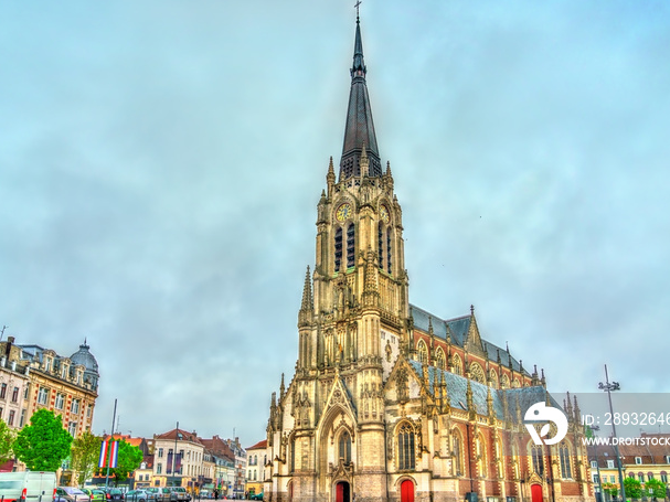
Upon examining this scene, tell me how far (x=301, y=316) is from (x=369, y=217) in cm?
1345

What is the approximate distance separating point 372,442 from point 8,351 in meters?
37.7

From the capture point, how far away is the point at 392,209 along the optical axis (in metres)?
73.8

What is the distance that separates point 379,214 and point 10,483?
4715 centimetres

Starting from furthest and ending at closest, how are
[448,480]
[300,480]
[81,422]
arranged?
[81,422] > [300,480] > [448,480]

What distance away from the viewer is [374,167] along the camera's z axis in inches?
2994

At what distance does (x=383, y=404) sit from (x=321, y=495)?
11.3m

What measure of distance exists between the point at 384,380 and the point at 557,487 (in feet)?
64.7

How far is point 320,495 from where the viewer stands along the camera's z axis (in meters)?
58.7

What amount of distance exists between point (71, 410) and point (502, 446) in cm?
4862

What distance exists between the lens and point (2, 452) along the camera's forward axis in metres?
47.1

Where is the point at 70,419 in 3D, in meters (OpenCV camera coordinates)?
(-30.86, 19.69, 69.82)

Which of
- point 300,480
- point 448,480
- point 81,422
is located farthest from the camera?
point 81,422

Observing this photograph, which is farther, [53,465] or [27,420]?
[27,420]

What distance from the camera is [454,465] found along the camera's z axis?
51.3 m

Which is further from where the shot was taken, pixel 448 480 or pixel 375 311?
pixel 375 311

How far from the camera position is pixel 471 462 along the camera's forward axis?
5392cm

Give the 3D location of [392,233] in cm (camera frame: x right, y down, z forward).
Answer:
(692, -212, 7266)

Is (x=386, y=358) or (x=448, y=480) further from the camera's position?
(x=386, y=358)

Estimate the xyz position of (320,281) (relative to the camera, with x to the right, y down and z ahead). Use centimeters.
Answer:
(-163, 353, 6872)

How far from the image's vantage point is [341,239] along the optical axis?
71.0m

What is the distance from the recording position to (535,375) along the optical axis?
3130 inches

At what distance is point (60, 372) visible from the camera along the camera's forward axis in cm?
6846
